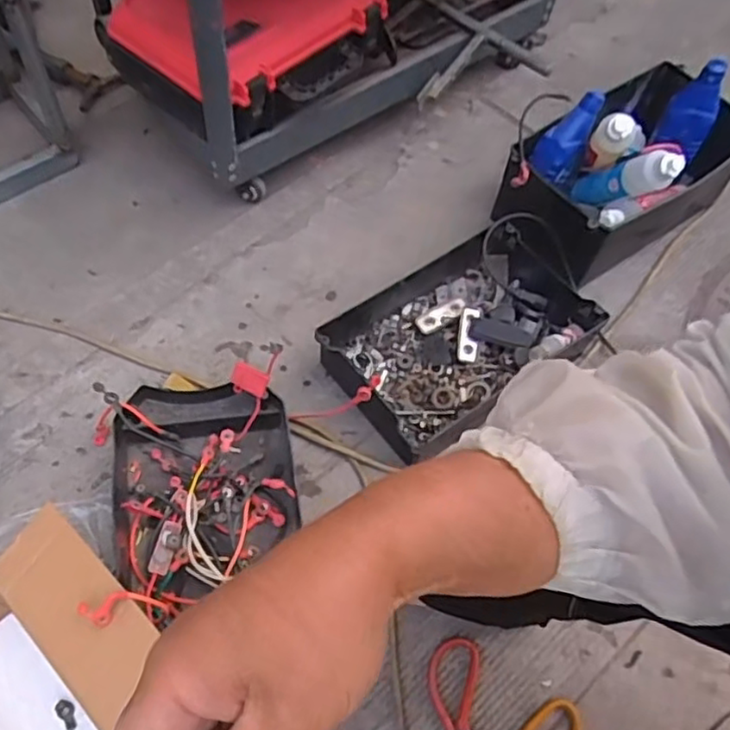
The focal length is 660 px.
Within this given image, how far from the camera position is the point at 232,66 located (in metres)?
0.895

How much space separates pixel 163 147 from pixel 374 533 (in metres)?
1.095

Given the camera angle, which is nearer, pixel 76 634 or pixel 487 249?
pixel 76 634

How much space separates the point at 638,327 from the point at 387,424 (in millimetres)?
418

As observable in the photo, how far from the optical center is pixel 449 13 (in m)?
1.108

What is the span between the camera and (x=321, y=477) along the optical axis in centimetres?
87.0

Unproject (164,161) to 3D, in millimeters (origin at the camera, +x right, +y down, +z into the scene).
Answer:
(-346, -339, 1150)

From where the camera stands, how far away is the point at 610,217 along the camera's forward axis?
3.082 ft

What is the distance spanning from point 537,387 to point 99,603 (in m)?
0.491

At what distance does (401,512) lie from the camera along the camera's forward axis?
239 mm

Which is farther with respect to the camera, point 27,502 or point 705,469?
point 27,502

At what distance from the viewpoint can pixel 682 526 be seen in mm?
272

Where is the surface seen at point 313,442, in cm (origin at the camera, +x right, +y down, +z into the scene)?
(-7.1, 10.8, 88.4)

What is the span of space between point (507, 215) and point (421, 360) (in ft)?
0.777

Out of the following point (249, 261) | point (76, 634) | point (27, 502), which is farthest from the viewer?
point (249, 261)

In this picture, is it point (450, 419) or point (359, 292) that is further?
point (359, 292)

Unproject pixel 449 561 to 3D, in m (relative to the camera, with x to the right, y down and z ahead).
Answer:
(0.032, 0.076, 0.249)

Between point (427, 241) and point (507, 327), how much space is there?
0.222 metres

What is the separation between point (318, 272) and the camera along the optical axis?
1034 mm

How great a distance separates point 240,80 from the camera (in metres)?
0.904

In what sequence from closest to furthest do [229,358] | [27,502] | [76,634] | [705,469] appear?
[705,469] < [76,634] < [27,502] < [229,358]

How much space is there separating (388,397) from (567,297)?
273 mm

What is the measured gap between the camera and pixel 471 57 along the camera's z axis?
1.083 m
